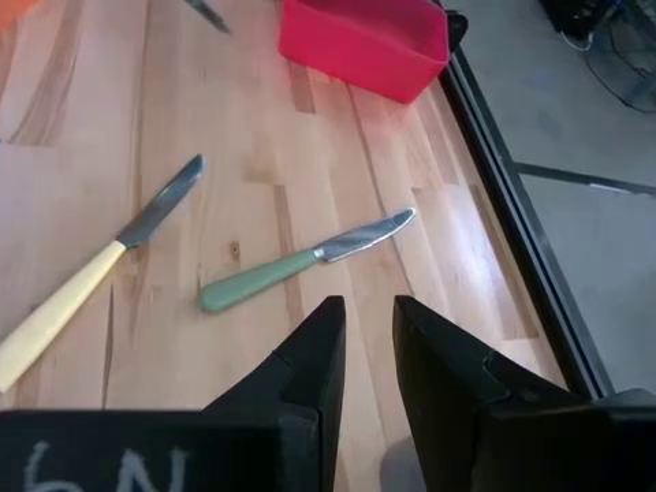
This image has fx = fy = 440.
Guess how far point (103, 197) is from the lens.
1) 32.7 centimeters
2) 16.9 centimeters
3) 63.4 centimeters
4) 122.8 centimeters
1) 32.7 centimeters
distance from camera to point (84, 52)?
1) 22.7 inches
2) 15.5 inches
2) 15.5 inches
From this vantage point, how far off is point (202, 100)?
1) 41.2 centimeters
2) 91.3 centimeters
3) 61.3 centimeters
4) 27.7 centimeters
1) 41.2 centimeters
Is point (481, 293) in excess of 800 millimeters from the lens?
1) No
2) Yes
1) No
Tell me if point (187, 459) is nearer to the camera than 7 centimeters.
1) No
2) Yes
2) Yes
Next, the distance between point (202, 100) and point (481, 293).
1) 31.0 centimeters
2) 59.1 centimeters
1) 31.0 centimeters
